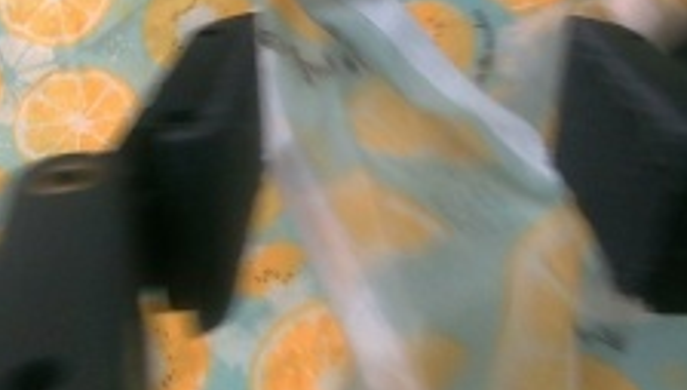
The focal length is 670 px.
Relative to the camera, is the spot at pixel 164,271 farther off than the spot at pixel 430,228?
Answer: No
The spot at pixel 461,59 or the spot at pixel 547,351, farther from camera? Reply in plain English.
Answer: I think the spot at pixel 461,59.
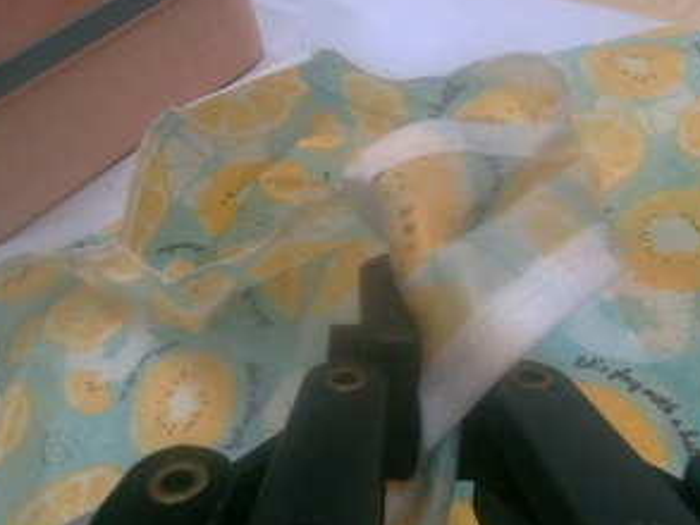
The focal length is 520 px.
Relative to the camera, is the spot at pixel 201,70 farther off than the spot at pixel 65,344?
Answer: Yes
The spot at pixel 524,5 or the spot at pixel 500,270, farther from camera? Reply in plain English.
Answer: I think the spot at pixel 524,5.
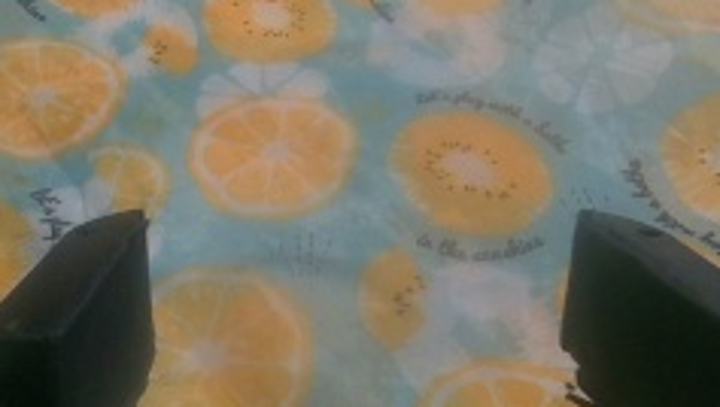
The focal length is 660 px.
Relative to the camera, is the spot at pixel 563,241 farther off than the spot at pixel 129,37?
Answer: No
